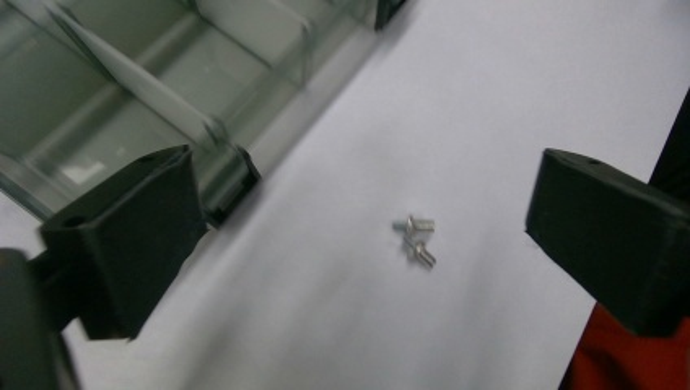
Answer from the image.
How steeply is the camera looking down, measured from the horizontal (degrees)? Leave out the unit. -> 73
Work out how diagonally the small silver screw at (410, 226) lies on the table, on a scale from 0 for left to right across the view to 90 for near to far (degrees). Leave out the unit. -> 1
